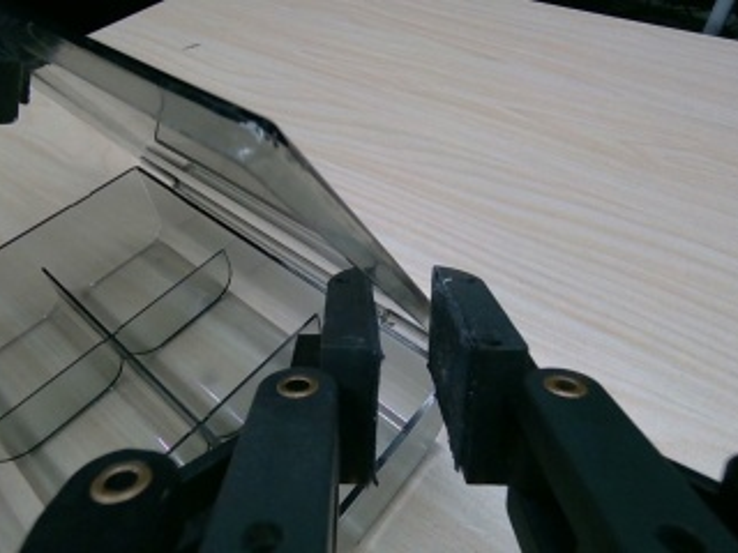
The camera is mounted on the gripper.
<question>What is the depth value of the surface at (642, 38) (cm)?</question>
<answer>Approximately 38.5 centimetres.</answer>
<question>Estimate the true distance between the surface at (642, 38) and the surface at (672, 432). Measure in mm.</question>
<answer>Around 327 millimetres, point to point.</answer>
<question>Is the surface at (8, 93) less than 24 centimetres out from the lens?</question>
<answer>Yes.</answer>
